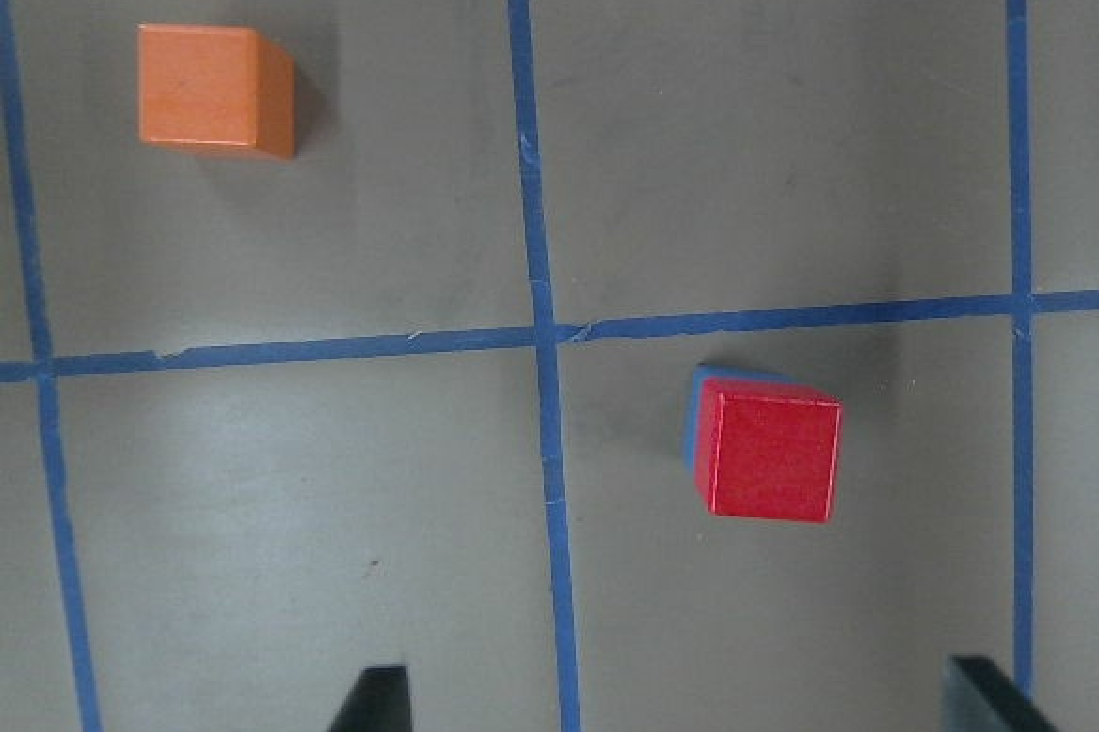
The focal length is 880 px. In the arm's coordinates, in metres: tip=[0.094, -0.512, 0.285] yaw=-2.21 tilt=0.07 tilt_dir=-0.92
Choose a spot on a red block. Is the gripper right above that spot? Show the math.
Red block: at (766, 448)
Where the gripper would land: (620, 458)
Gap right in the picture ~ 0.055 m
Gap up in the picture ~ 0.017 m
Picture right, in the arm's axes = (cos(yaw), sin(yaw)) = (cos(-2.21), sin(-2.21)) = (-0.597, -0.803)
Picture up, in the arm's axes = (-sin(yaw), cos(yaw)) = (0.803, -0.597)
Move = gap right * picture right + gap up * picture up = 0.055 * (-0.597, -0.803) + 0.017 * (0.803, -0.597) = (-0.019, -0.054) m
Target = tip + move = (0.094, -0.512) + (-0.019, -0.054) = (0.075, -0.566) m
Length of the move = sqrt((-0.019)**2 + (-0.054)**2) = 0.057 m
Lined up (within 0.02 m)? 0.057 >= 0.02, so no
